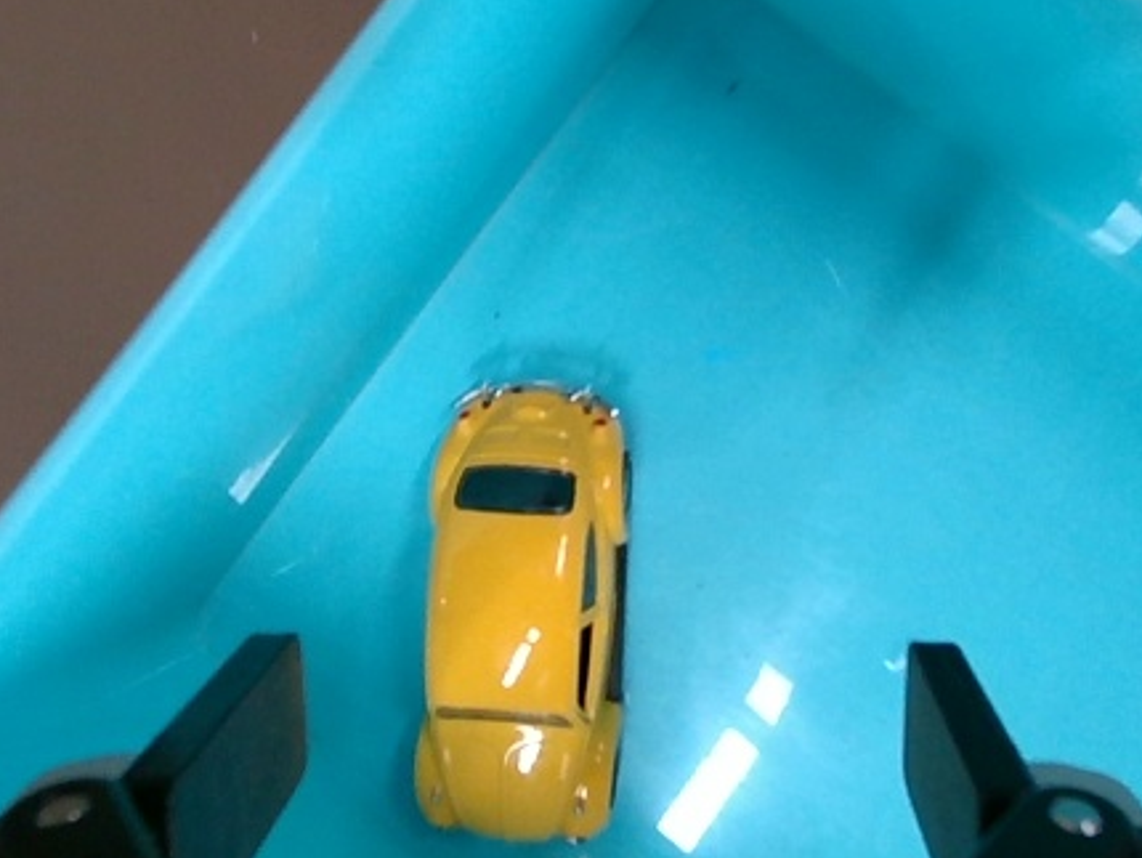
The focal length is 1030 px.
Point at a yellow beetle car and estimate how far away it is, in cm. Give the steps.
Position in the image: (519, 750)
Endpoints: (513, 837), (539, 386)
Size in the image = √((539 − 513)² + (837 − 386)²) = 452 px
Actual size ≈ 10.1 cm
Distance from the camera = focal length × actual size ÷ size in the image = 1030 × 10.1 ÷ 452 = 23.0 cm
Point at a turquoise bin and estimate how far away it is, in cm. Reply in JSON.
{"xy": [1013, 328], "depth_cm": 25.3}
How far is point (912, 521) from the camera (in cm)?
25.2
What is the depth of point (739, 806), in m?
0.25
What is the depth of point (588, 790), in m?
0.23
